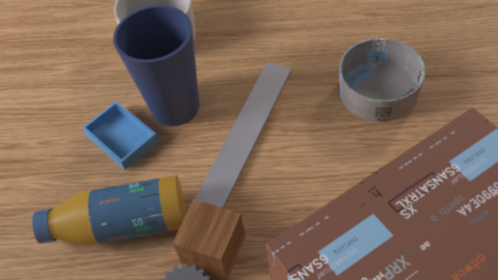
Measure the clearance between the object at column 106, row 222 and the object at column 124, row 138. 38 millimetres.
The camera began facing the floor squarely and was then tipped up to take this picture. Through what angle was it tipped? 35°.
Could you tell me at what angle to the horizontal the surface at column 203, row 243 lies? 0°.
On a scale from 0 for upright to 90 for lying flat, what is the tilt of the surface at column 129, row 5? 3°.
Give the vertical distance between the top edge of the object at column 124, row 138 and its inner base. 12 millimetres.
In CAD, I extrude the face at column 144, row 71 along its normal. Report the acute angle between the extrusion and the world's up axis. 84°.
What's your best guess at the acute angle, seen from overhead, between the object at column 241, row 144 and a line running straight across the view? 67°.
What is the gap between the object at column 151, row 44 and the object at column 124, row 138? 15 millimetres.
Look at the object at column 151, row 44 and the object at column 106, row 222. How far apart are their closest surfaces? 78 millimetres.
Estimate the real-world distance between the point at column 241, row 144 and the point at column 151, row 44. 135 millimetres.
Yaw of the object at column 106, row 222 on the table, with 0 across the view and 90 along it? 9°.
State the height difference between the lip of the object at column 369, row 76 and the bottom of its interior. 33 millimetres.
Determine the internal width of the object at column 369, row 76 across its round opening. 81 millimetres.
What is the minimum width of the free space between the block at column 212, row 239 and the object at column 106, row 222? 5 millimetres.
